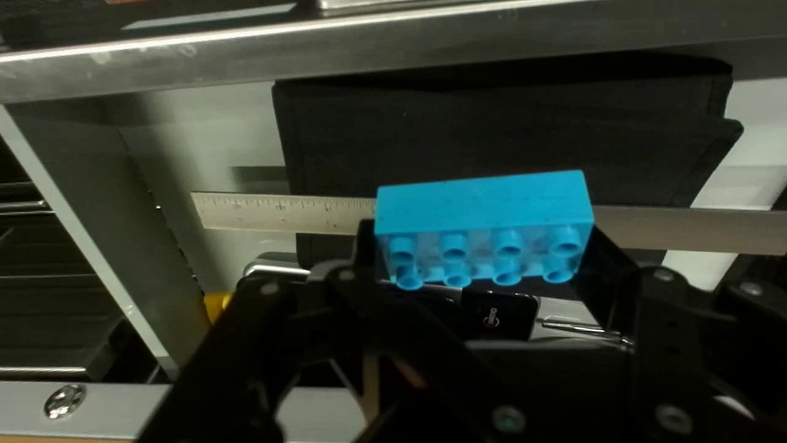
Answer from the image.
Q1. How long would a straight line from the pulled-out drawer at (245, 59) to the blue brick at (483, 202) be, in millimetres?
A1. 111 millimetres.

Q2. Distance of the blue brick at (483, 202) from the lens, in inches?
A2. 5.6 inches.

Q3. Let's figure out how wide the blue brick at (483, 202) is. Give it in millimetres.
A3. 35 millimetres.

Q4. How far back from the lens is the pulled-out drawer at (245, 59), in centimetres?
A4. 17.9 centimetres.

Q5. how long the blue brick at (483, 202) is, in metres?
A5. 0.066 metres.

